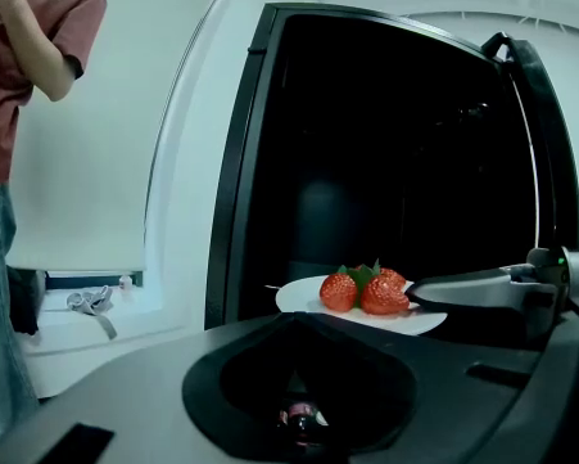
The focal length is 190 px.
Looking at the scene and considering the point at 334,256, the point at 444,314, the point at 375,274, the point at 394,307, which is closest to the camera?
the point at 444,314

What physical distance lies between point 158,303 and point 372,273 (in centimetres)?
80.0

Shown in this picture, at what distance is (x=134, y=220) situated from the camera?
25.84 inches

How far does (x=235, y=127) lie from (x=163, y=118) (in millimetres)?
838

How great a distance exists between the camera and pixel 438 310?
0.110 metres

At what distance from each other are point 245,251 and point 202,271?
67.1cm

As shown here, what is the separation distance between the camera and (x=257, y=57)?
0.161m

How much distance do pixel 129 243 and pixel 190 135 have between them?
1.590ft

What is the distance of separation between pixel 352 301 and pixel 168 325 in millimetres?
768

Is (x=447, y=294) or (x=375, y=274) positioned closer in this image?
(x=447, y=294)

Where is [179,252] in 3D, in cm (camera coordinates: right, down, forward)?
(-40.7, 7.9, 66.4)

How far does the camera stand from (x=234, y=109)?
16.6 centimetres

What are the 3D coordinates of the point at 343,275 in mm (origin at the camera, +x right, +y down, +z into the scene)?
(45, 37, 159)

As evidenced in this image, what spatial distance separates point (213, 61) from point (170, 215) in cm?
67.5

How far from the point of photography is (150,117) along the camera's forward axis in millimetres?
651

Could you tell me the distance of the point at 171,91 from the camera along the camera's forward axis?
2.274ft

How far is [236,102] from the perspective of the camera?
0.165 meters

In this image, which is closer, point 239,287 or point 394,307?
point 394,307

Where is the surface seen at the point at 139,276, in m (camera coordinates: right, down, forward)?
(-0.680, 0.211, 0.751)

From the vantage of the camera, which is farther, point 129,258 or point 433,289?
point 129,258

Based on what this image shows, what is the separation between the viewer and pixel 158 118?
26.85 inches

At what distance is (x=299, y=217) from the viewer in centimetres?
46.2

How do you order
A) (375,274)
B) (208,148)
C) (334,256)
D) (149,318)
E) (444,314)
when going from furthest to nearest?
(208,148) → (149,318) → (334,256) → (375,274) → (444,314)
